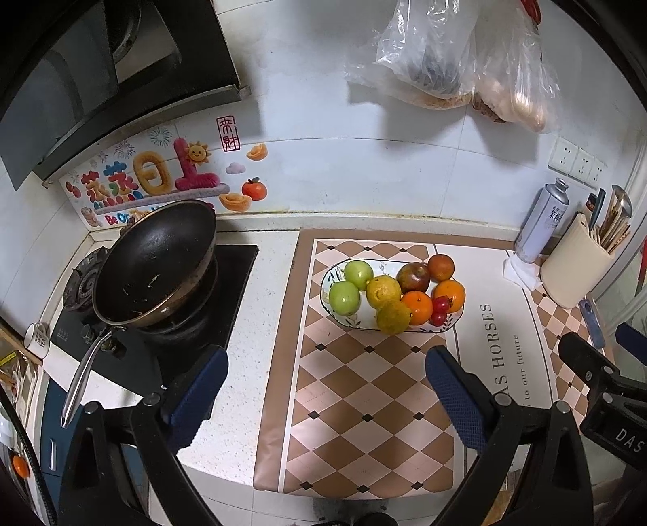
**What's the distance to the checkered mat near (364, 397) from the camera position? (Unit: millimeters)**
Roughly 355 millimeters

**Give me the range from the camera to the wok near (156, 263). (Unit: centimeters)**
Roughly 47.2 centimeters

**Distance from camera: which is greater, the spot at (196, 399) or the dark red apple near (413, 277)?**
The dark red apple near (413, 277)

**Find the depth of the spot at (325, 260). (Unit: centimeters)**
Roughly 53.9 centimeters

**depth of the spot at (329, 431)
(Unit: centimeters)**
Roughly 32.3 centimeters

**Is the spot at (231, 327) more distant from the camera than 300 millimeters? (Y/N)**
Y

